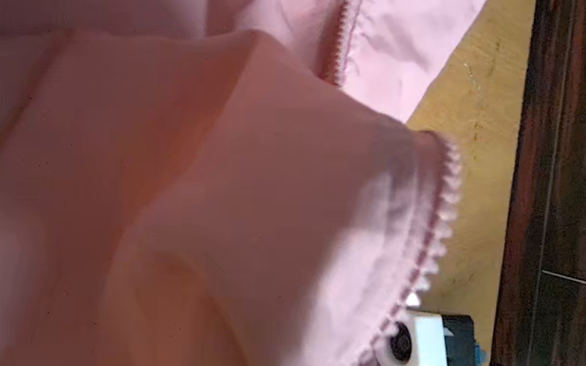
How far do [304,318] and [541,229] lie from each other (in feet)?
2.28

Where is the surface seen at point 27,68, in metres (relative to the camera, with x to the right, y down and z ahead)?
(-0.091, -0.037, 0.166)

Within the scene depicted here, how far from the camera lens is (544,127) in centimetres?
69.0

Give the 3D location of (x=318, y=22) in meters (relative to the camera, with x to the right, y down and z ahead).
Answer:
(0.013, -0.080, 0.262)

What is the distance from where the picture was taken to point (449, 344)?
28.4cm

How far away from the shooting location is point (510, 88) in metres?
0.61

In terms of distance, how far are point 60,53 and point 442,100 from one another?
0.37 meters

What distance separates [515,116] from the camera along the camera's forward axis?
2.102ft

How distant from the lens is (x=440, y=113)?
47.2cm

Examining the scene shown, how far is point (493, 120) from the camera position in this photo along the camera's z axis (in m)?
0.58

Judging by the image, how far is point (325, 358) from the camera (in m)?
0.10

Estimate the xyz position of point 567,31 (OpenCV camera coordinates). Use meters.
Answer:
(0.363, -0.189, 0.669)

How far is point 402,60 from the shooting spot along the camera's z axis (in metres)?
0.29

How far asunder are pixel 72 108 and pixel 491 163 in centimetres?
53.0

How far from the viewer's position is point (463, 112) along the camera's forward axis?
514mm

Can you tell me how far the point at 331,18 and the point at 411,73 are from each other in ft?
0.21
